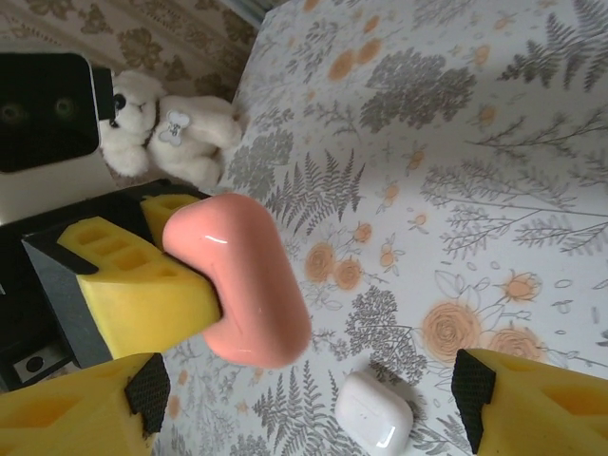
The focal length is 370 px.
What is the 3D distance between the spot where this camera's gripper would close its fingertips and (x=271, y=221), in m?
0.04

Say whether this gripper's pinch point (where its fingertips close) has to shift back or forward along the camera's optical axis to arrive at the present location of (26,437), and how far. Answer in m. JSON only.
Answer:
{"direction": "back", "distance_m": 0.036}

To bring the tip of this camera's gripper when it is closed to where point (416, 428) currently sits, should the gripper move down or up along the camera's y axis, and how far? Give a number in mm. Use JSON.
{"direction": "down", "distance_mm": 100}

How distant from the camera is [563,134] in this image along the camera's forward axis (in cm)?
23.5

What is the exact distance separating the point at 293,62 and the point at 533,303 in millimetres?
447

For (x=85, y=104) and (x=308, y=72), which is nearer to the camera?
(x=85, y=104)

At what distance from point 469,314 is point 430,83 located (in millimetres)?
205

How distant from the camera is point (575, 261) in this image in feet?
0.69

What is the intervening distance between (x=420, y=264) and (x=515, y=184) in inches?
3.39

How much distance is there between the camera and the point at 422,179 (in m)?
0.31

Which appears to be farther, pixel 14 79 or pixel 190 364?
pixel 190 364

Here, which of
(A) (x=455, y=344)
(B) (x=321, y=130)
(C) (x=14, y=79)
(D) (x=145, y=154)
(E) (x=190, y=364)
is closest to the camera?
(C) (x=14, y=79)

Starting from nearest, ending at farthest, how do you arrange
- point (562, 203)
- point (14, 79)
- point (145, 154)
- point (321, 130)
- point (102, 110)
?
1. point (14, 79)
2. point (102, 110)
3. point (562, 203)
4. point (321, 130)
5. point (145, 154)

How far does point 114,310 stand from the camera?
109mm

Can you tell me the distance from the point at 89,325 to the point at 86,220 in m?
0.04

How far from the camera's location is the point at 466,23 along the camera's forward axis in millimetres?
319

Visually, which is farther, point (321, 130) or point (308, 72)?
point (308, 72)

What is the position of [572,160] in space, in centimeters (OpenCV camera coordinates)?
(16.4, -4.2, 22.7)

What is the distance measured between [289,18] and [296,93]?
0.18 meters

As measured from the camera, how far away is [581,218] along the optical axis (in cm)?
21.4

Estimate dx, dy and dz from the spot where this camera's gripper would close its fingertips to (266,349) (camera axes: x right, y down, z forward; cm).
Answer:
(-1.4, 0.2, 2.2)

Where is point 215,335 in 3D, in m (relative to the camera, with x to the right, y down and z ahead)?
(-0.030, 0.036, 0.122)

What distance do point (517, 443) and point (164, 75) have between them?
709 millimetres

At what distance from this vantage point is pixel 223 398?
1.359 feet

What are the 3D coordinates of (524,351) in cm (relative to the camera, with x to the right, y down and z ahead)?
(12.8, 7.3, 21.5)

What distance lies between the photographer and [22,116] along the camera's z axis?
0.13m

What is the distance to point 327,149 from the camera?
0.41 metres
